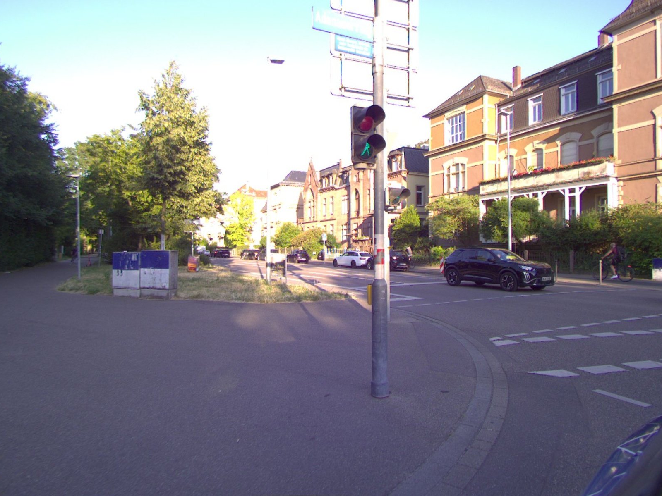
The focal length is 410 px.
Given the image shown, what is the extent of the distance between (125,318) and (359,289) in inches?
359

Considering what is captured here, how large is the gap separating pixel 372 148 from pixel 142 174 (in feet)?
63.3

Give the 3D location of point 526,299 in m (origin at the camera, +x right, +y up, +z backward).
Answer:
(5.60, -1.42, -12.29)

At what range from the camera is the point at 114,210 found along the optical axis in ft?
126

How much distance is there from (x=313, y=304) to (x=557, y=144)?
29.0 m

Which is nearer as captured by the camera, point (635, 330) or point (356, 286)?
point (635, 330)

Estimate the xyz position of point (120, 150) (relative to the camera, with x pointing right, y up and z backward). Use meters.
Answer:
(-17.25, 7.68, -32.35)

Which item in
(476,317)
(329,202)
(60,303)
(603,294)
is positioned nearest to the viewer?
(476,317)

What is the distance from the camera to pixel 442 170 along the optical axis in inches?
1562

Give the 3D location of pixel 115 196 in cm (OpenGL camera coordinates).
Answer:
(-1913, 445, -3513)

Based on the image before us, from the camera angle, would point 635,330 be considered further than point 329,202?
No

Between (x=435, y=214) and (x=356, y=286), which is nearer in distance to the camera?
(x=356, y=286)

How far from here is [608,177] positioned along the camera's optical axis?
27029mm

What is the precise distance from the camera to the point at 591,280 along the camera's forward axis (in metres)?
19.9

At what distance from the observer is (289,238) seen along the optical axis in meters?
63.6

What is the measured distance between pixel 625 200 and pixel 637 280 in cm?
933

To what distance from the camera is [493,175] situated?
34.1 m

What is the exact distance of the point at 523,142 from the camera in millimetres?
34497

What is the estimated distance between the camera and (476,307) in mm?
10804

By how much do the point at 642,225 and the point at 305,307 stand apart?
19701 mm

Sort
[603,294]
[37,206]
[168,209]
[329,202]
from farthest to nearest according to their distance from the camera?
[329,202], [37,206], [168,209], [603,294]

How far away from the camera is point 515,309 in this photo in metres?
10.3

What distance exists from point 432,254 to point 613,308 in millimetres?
24745
